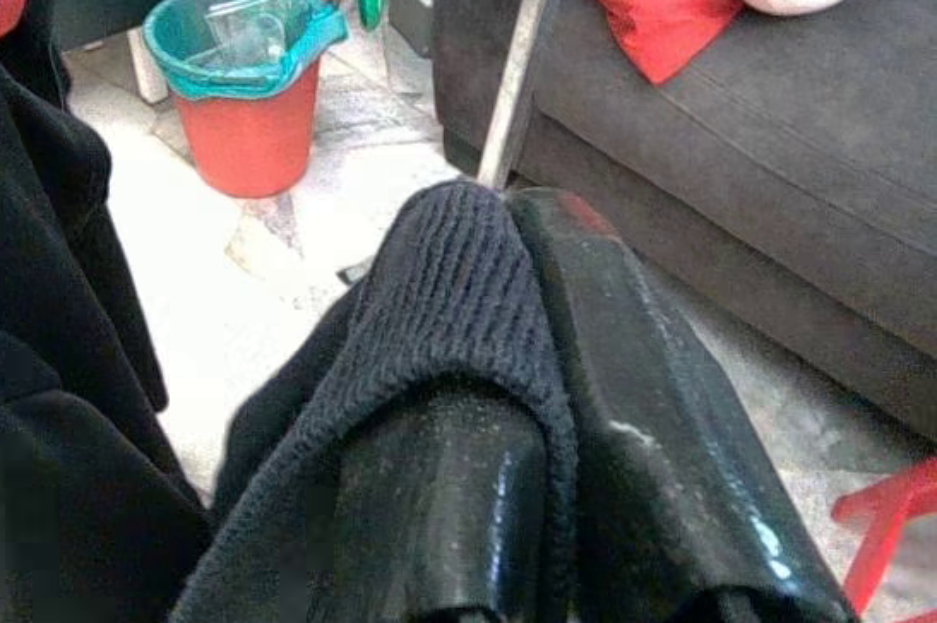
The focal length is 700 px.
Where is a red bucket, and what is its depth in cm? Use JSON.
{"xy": [249, 146], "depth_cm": 97.7}
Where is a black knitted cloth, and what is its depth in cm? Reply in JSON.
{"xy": [447, 302], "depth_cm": 6.3}
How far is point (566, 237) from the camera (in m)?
0.075
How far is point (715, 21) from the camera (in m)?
0.724
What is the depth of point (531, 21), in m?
0.504
